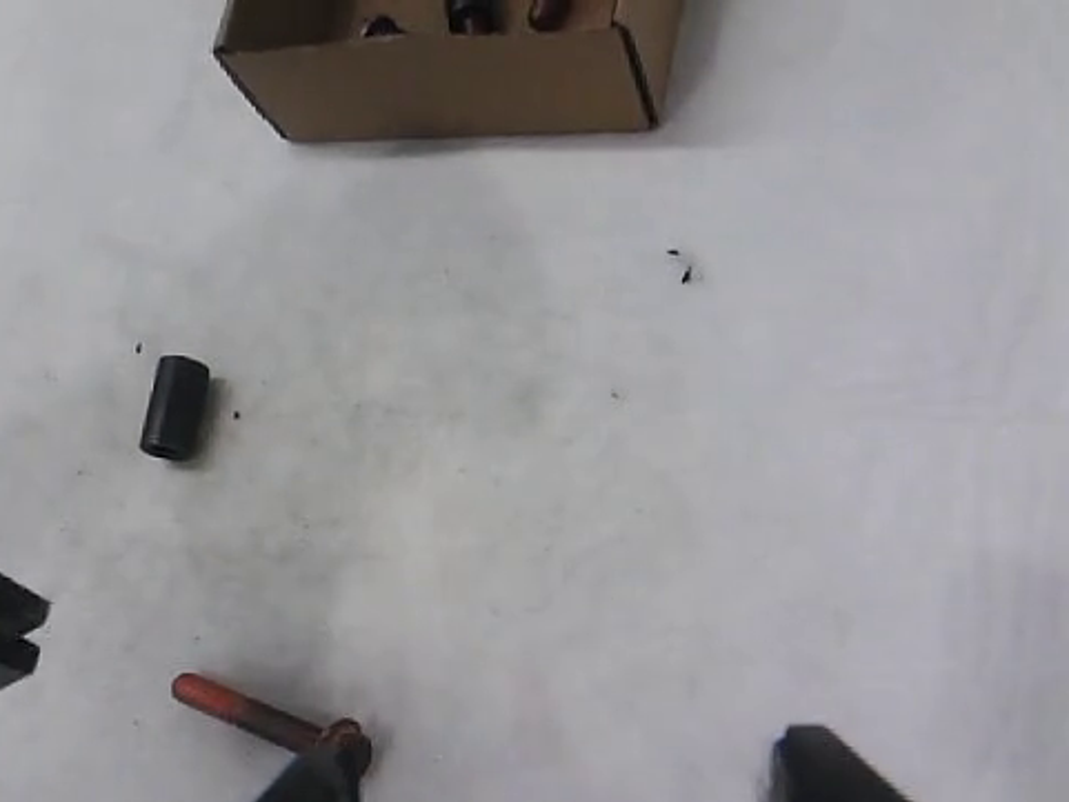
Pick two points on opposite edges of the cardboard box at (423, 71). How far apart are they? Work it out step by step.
Real size ≈ 15.8 cm
Edges: (227, 71), (667, 71)
Size in the image = 667 - 227 = 440 px
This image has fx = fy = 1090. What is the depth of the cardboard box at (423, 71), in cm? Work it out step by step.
Depth = focal length × real size / size in the image = 1090 × 15.8 / 440 = 39.1 cm
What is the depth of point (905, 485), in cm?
31.6
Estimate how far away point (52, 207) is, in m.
0.455
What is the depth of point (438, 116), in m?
0.397
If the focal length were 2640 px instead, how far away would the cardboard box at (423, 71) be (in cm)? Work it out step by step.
Depth = focal length × real size / size in the image = 2640 × 15.8 / 440 = 94.8 cm
